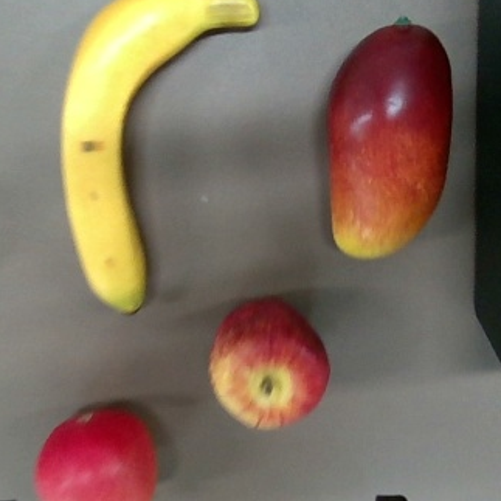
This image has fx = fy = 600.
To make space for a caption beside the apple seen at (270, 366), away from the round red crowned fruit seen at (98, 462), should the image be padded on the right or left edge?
right

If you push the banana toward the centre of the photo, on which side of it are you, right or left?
left

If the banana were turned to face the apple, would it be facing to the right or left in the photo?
right

